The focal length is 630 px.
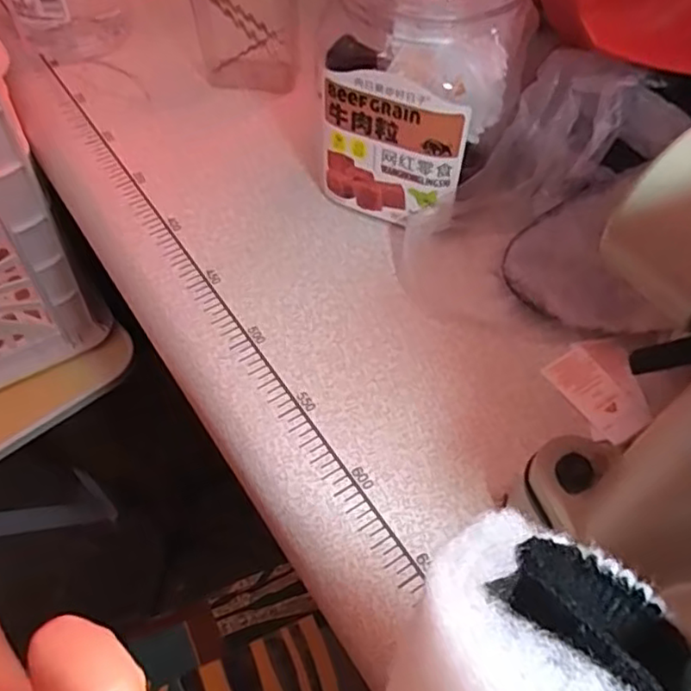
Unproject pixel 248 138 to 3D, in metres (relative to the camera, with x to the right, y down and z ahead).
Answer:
(-0.068, -0.144, 0.446)

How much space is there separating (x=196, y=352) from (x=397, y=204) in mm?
145

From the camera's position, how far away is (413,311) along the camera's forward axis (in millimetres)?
353

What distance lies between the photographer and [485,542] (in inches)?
5.67

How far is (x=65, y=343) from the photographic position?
22.98 inches

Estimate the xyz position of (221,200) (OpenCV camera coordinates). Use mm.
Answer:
(-79, -92, 405)

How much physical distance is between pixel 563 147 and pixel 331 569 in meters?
0.259

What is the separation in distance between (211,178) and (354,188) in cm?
10.4

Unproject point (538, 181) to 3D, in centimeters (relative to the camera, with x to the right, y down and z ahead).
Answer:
(10.9, -9.3, 36.6)

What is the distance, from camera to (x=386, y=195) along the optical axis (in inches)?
14.54

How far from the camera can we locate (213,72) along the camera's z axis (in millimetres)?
477

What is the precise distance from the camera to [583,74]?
34.5cm

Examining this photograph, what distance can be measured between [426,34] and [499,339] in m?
0.154

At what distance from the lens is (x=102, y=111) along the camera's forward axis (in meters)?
0.454

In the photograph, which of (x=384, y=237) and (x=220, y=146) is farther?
(x=220, y=146)

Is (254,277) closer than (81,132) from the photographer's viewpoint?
Yes

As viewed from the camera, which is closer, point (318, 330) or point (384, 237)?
point (318, 330)

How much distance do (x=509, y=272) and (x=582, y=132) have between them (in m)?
0.087

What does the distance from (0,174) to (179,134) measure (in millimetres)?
126

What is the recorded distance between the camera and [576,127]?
1.156ft

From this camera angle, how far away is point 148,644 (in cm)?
41.8

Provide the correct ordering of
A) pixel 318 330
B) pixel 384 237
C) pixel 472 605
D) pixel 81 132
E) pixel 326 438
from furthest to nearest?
pixel 81 132 > pixel 384 237 > pixel 318 330 > pixel 326 438 > pixel 472 605

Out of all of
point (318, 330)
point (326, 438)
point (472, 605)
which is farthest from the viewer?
point (318, 330)
